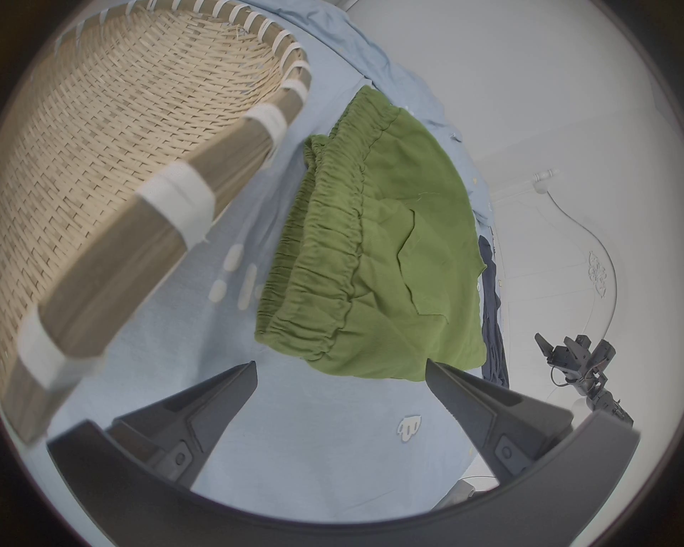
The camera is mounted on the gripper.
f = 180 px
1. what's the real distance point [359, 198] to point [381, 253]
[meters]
approx 0.035 meters
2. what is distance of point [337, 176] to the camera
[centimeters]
Around 9.6 centimeters.
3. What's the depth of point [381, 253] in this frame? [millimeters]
Maybe 101 millimeters.
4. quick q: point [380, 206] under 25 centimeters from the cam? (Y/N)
Y
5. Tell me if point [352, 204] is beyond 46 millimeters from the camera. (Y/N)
Y
